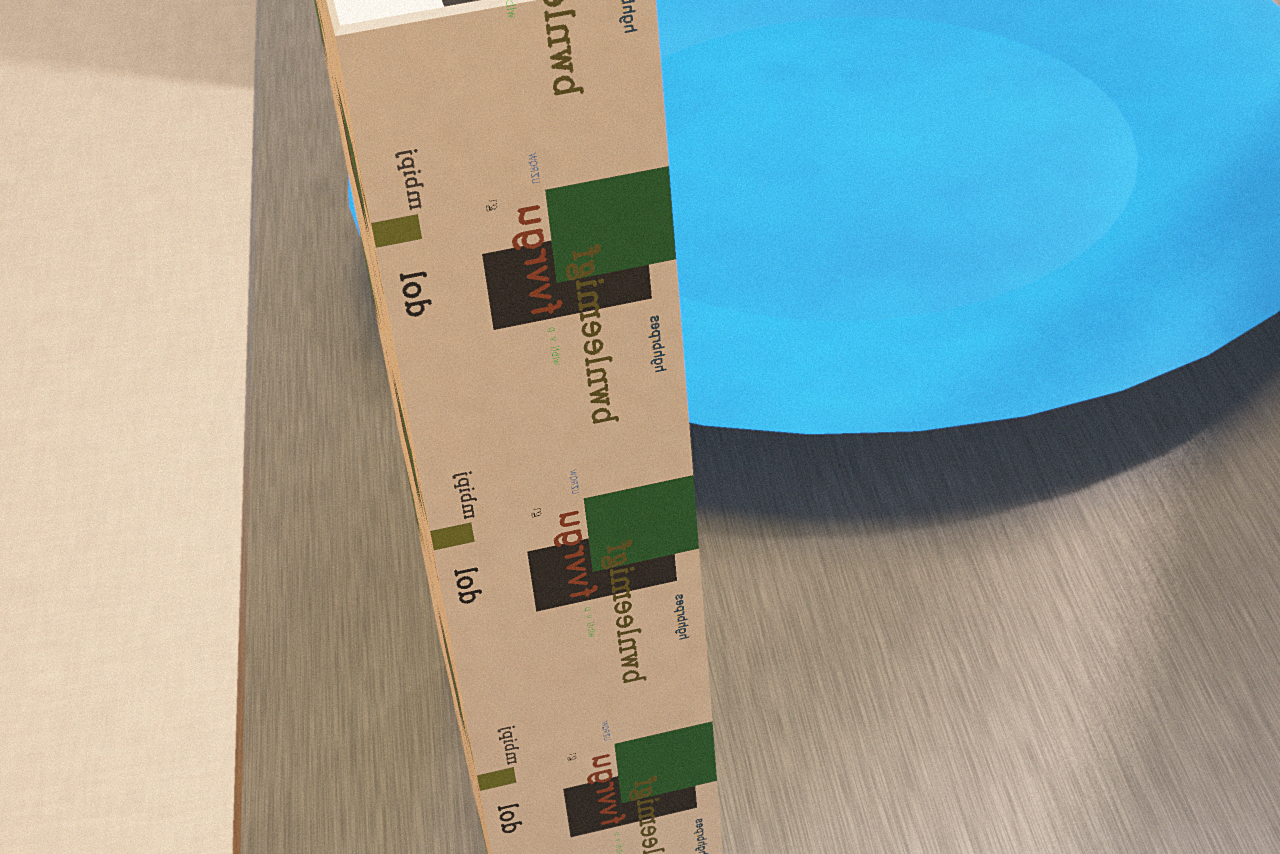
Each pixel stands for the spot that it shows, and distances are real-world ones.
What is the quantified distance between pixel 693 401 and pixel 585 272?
0.623 feet

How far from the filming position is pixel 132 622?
1750 millimetres

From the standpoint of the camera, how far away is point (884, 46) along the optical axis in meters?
0.582

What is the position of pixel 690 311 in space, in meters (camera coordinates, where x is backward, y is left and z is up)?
(-0.483, -0.012, 0.028)

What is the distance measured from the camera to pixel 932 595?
41.0cm

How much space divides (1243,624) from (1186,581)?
0.016 metres

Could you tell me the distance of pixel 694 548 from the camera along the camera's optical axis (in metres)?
0.288

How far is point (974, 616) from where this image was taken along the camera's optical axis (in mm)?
405

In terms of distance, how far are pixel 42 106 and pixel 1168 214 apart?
2.203m

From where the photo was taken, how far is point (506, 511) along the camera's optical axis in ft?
0.904

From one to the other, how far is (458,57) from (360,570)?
0.703 ft

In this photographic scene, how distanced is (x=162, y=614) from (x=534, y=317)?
5.127ft

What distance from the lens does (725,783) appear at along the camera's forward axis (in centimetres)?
37.6

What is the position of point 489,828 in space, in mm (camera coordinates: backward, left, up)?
(-314, 24, -63)

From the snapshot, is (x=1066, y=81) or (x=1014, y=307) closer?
(x=1014, y=307)

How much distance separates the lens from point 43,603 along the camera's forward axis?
1.778 meters

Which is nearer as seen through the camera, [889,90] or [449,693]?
[449,693]

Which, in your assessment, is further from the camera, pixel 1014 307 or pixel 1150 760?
pixel 1014 307

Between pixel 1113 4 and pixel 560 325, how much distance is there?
1.203ft

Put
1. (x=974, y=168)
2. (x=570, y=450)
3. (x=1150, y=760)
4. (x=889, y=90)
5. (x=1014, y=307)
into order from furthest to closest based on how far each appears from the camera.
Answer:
1. (x=889, y=90)
2. (x=974, y=168)
3. (x=1014, y=307)
4. (x=1150, y=760)
5. (x=570, y=450)

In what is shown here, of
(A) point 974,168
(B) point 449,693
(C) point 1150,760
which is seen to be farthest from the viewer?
(A) point 974,168

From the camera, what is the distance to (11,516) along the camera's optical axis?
1.876 m

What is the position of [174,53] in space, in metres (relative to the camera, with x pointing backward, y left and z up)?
(-2.572, 0.598, 0.480)
